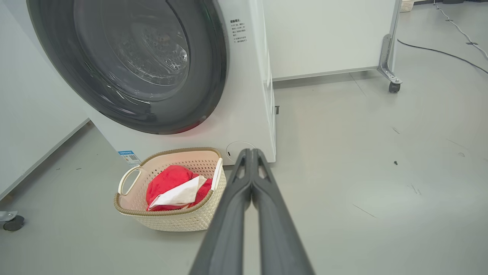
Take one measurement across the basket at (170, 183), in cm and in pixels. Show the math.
Actual span: about 23.1 cm
Opposite edges: (170, 151), (170, 230)
Apparent span = 230 - 151 = 79 px
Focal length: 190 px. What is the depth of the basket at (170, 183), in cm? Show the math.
Depth = focal length * actual span / apparent span = 190 * 23.1 / 79 = 55.6 cm
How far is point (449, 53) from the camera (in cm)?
101.1
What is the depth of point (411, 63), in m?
1.011
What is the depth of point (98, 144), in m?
1.034
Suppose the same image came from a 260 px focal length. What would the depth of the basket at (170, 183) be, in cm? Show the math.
Depth = focal length * actual span / apparent span = 260 * 23.1 / 79 = 76.0 cm
